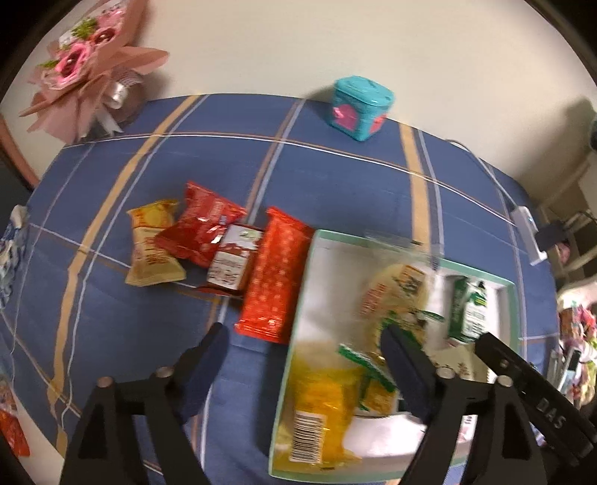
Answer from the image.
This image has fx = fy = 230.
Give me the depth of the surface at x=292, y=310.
approx. 20.1 cm
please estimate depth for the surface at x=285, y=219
approx. 21.7 cm
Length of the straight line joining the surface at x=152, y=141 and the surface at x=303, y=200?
approx. 29.4 cm
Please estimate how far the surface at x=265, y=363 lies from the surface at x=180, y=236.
approx. 14.2 cm
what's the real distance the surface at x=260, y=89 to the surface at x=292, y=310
approx. 41.3 cm
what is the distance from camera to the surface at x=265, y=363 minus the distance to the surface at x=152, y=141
approx. -9.8 cm
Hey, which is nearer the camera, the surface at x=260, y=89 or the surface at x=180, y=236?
the surface at x=180, y=236
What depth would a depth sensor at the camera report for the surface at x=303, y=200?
approx. 25.9 cm
